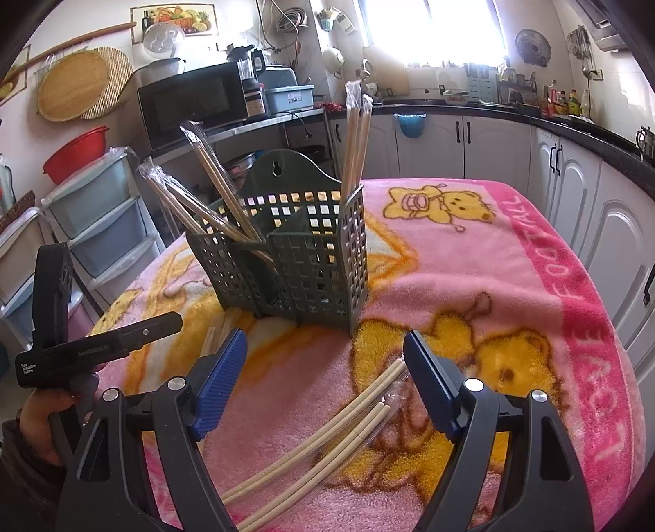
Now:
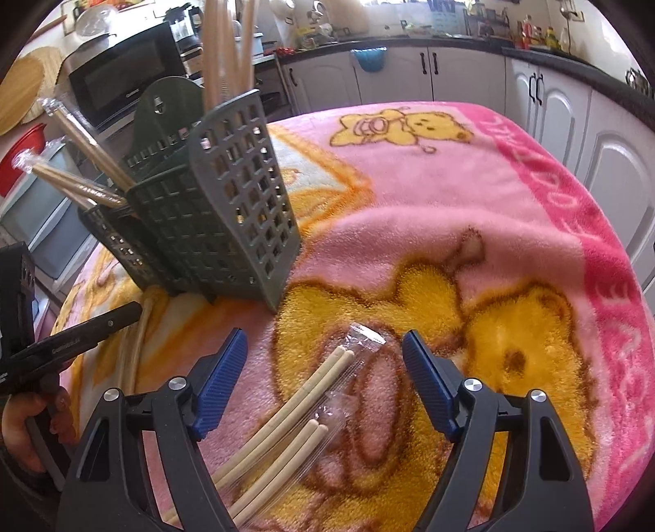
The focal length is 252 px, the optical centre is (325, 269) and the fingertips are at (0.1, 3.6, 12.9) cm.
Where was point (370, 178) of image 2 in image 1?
[416, 250]
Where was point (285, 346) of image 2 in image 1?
[360, 358]
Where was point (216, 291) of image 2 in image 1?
[305, 318]
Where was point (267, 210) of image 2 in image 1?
[358, 267]
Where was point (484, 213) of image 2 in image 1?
[494, 281]
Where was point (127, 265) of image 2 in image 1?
[218, 287]
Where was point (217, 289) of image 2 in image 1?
[306, 316]
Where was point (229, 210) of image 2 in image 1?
[347, 266]
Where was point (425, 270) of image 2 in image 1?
[452, 317]
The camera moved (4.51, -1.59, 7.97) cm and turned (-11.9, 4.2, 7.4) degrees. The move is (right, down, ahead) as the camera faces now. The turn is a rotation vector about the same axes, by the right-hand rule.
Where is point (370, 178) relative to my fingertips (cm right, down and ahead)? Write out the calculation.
Same point in image 1: (416, 250)
Lens distortion: too large to triangulate
Depth by eye ≈ 23.6 cm
Right of the camera ≈ 4.5 cm
Down from the camera ≈ -9.1 cm
From the fingertips = (right, down, depth) − fingertips = (4.5, -9.1, 23.6) − (0.1, 3.6, 12.9) = (4.4, -12.7, 10.7) cm
Between the fingers? no
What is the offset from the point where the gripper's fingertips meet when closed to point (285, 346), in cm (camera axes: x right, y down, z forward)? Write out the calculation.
Same point in image 1: (360, 358)
Lens distortion: too large to triangulate
Depth by eye ≈ 14.2 cm
Right of the camera ≈ -2.3 cm
Down from the camera ≈ 4.5 cm
From the fingertips = (right, down, depth) − fingertips = (-2.3, 4.5, 14.2) − (0.1, 3.6, 12.9) = (-2.4, 0.9, 1.3) cm
Between the fingers? maybe
